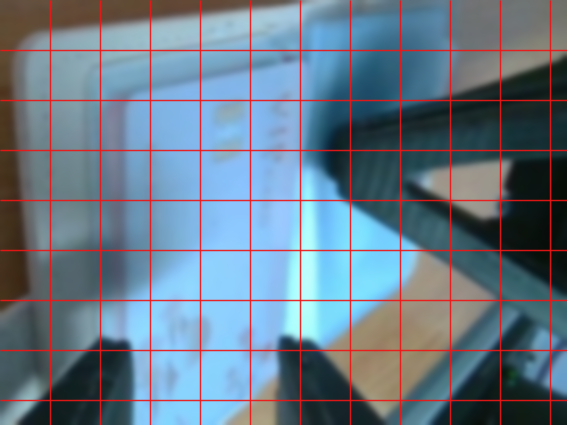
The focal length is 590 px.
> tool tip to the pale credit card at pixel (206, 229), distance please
31 mm
